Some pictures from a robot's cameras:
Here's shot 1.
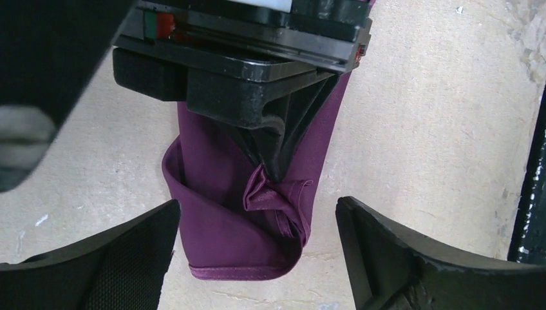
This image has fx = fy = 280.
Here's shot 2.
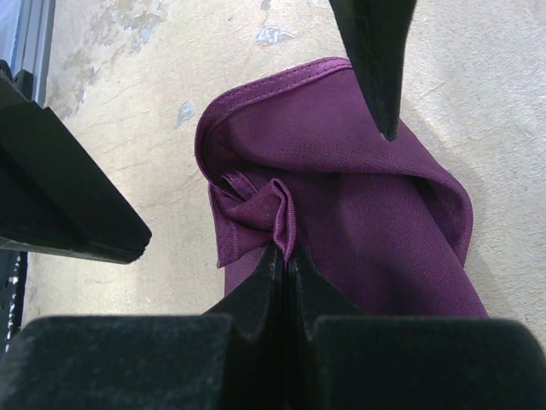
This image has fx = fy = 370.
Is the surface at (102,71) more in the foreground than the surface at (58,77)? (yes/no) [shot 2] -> yes
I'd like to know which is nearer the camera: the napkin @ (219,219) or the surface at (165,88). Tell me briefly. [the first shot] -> The surface at (165,88), by the look of it.
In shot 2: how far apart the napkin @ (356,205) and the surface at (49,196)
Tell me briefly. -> Around 9.7cm.
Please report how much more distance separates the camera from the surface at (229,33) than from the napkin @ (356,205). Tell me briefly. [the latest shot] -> Estimated 9.8cm.
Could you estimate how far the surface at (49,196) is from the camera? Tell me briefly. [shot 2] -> Roughly 10.5cm from the viewpoint.
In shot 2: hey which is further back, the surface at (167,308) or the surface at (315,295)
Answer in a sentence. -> That would be the surface at (167,308).
